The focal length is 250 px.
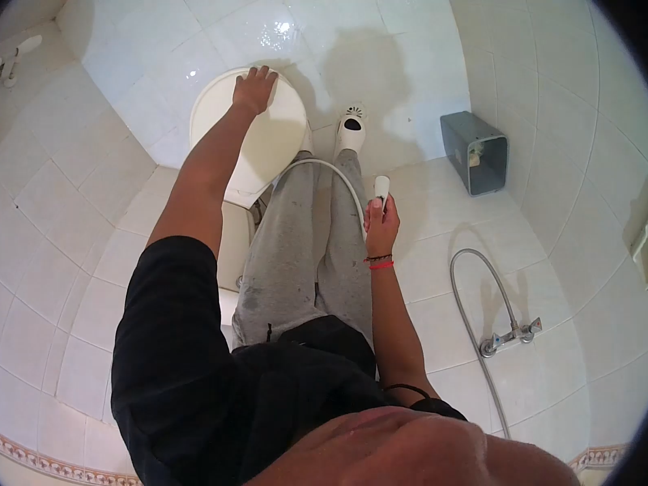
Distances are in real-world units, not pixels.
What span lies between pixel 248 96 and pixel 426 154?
3.147 feet

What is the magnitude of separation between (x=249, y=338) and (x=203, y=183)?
1.132ft

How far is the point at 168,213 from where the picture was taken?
277 millimetres

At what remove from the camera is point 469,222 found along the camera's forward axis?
3.026 feet

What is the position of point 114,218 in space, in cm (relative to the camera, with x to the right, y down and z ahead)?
(-88.9, -11.4, 78.1)

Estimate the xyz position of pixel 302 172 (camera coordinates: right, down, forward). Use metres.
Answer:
(-0.080, -0.279, 0.953)

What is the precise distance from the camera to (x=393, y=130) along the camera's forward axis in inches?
42.45

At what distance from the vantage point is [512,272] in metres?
0.70

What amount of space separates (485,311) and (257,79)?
94.3cm

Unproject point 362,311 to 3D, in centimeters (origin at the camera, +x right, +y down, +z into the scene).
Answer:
(9.5, 16.6, 59.1)

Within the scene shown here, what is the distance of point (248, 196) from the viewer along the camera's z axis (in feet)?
2.85

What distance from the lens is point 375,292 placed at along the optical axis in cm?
50.4

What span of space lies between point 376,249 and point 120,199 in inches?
42.93

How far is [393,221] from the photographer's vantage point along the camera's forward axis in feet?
1.64

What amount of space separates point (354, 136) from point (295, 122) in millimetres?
466

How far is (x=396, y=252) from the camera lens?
932 mm

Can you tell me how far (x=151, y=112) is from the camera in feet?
3.03

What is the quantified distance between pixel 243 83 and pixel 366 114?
70.2 centimetres
